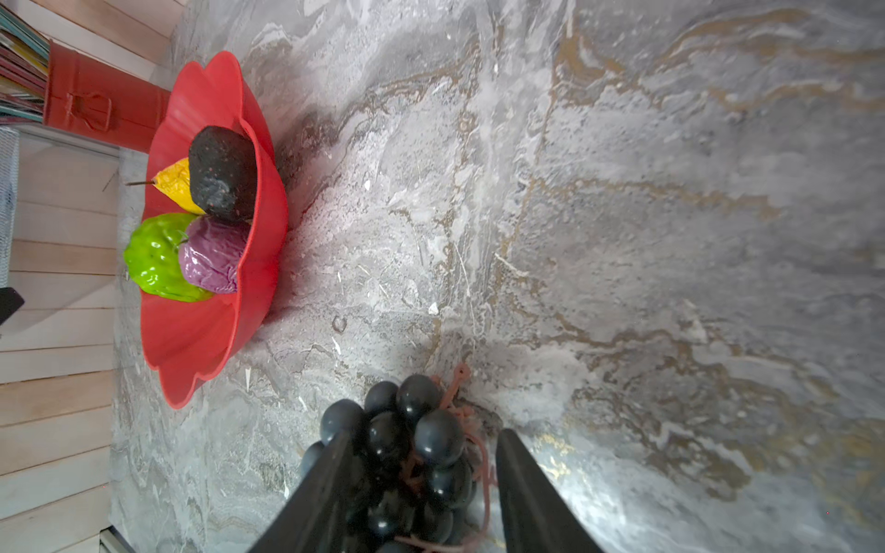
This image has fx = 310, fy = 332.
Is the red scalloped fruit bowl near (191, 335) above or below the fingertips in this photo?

Above

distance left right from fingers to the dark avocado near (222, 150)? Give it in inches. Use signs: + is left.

5.3

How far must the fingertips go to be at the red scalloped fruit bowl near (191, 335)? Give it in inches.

11.3

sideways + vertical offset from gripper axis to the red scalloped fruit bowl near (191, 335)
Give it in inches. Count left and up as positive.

8.3, -3.6

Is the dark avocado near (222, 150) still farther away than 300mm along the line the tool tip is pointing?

Nope

